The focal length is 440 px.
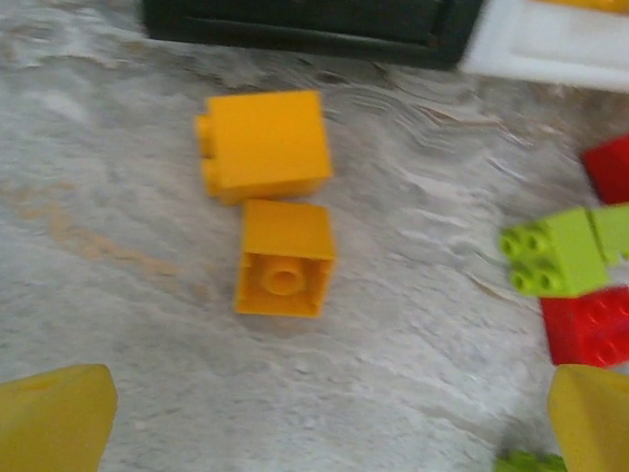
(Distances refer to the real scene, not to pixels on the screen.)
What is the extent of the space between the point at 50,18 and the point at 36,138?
0.161 ft

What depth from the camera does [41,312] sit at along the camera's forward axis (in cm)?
15.5

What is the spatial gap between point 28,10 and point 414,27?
0.148 meters

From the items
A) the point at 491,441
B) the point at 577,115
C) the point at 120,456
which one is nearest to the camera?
the point at 120,456

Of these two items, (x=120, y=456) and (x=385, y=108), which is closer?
(x=120, y=456)

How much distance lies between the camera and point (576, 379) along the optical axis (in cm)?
8.3

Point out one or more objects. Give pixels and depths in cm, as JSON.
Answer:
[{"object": "small orange-yellow plastic bricks", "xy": [284, 258], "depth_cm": 15.2}]

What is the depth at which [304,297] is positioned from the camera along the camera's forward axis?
6.48 inches

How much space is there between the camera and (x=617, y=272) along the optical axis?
20.6 centimetres

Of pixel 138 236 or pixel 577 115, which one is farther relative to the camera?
pixel 577 115

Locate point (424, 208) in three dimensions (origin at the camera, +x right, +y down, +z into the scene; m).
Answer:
(0.048, -0.012, 0.190)

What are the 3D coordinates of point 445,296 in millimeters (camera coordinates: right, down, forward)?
(56, 26, 187)

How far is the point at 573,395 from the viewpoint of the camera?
0.084 m

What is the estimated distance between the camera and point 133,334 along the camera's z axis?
0.161m

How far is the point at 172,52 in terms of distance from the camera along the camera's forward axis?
17.7cm

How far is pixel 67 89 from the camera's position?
16.7 cm

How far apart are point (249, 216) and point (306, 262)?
26 mm

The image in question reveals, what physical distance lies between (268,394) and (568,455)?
0.107 meters
